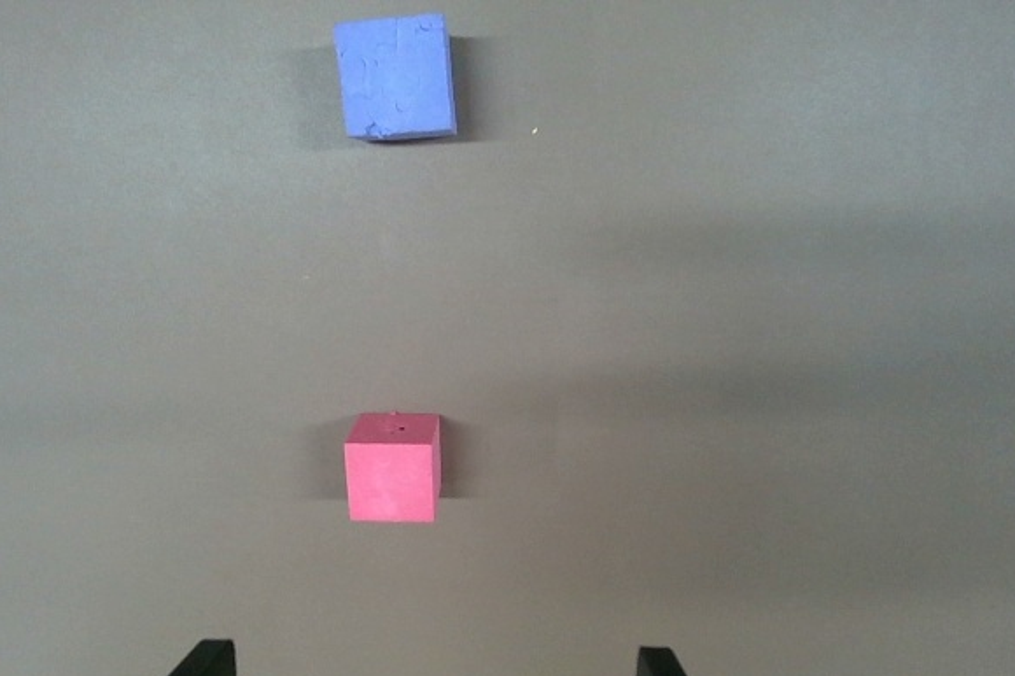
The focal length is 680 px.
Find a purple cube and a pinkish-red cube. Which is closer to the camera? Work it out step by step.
Purple cube: at (392, 79), depth ≈ 37.7 cm
Pinkish-red cube: at (392, 470), depth ≈ 46.2 cm
Comparison: 37.7 < 46.2
Closer to the camera: purple cube
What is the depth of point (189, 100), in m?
0.44
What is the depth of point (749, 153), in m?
0.44
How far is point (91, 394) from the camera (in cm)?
50.8
